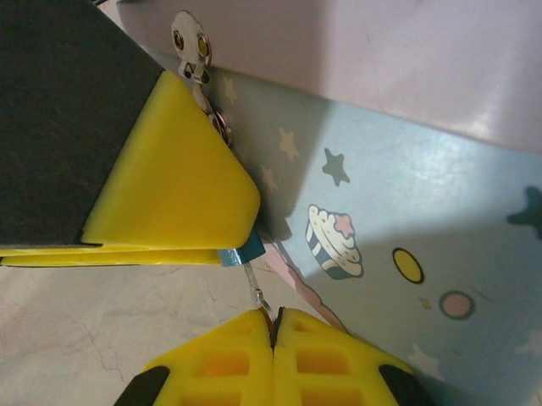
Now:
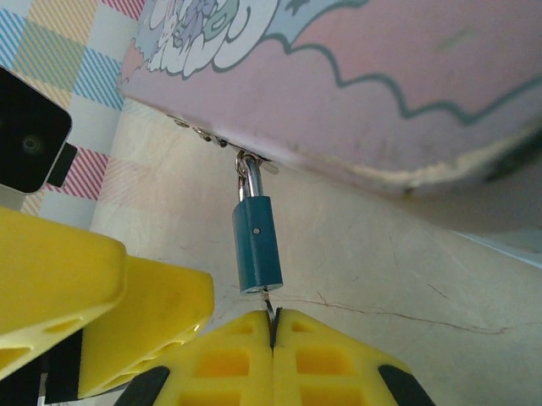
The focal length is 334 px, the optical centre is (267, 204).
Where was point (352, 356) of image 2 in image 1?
on the gripper
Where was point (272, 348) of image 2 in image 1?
on the gripper
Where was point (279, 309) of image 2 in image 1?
on the gripper
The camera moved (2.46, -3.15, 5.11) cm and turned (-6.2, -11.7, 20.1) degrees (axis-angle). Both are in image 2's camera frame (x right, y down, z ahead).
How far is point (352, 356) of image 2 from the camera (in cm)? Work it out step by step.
In image 1: it moves with the camera, so can't triangulate
Estimated depth ≈ 6.7 cm
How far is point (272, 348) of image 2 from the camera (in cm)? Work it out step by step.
In image 1: it moves with the camera, so can't triangulate
Estimated depth ≈ 7.0 cm
